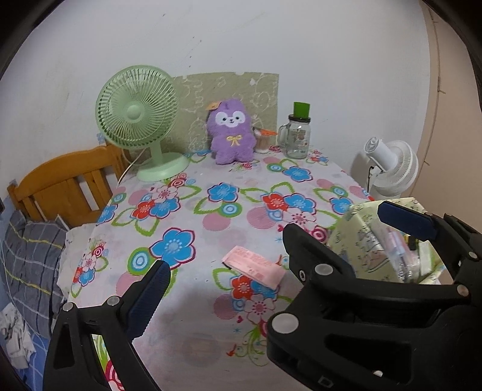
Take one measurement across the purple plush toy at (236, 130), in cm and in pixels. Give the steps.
Real size ≈ 14.4 cm
Edge pixels: (207, 136), (253, 127)
Size in the image = √((253 − 207)² + (136 − 127)²) = 47 px
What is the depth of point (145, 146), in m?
0.40
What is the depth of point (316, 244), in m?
0.08
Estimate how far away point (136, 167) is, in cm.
55.5
